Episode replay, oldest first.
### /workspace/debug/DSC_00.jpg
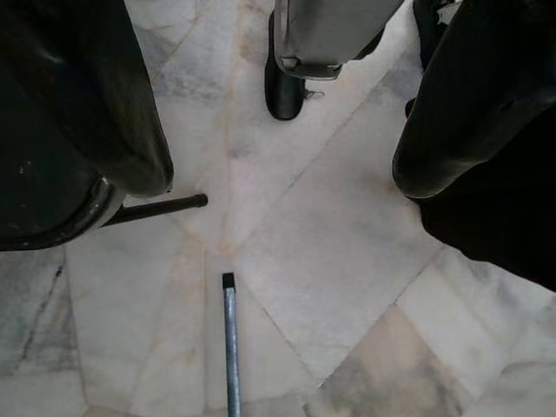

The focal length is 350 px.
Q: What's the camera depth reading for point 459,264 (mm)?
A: 691 millimetres
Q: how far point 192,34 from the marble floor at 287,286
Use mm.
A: 477 millimetres
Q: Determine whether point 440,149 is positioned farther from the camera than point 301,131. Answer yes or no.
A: No
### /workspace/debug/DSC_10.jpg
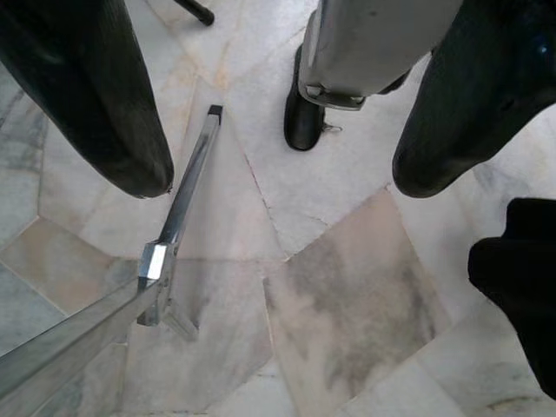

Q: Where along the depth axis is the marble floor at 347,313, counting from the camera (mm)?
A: 650 millimetres
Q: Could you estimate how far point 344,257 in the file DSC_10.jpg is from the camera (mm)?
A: 642 millimetres
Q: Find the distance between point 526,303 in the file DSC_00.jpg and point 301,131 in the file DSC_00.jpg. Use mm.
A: 587 millimetres
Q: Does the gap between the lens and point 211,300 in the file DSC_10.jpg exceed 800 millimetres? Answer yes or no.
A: No
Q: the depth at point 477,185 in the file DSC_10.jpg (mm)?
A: 644 millimetres
